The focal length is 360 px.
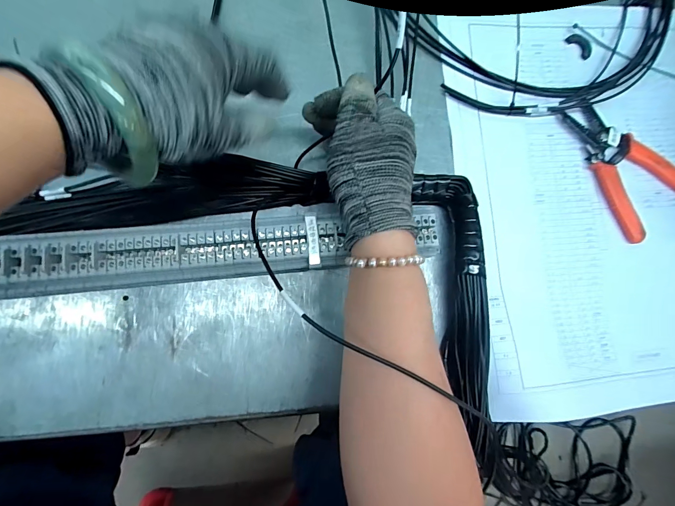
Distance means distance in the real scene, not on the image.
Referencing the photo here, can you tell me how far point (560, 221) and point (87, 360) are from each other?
448mm

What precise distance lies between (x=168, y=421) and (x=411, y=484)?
0.200m

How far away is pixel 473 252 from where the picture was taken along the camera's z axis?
1.023ft

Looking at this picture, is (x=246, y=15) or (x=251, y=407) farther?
(x=246, y=15)

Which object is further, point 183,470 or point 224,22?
point 183,470

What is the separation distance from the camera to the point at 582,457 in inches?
30.81

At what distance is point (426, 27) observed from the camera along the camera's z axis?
36.8cm

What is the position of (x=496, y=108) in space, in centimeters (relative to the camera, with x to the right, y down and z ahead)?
(16.2, -14.6, 36.2)

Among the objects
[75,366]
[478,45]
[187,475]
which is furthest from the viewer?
[187,475]

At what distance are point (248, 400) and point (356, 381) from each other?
0.113 meters

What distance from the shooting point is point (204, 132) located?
0.629 feet

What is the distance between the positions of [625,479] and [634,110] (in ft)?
2.834

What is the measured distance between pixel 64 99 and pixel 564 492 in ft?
3.514

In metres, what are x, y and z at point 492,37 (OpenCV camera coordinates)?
(0.158, -0.220, 0.363)

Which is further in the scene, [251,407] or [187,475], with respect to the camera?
[187,475]

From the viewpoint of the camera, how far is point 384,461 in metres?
0.218

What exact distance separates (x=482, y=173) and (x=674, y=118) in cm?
24.4

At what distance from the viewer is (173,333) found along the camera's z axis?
0.301 metres

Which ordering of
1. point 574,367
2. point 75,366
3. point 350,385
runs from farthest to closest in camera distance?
point 574,367 > point 75,366 > point 350,385

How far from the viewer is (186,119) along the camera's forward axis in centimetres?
18.2

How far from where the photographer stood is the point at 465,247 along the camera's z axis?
316mm

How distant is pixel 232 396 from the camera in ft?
0.987

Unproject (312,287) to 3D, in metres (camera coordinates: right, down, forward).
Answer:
(-0.023, 0.031, 0.321)
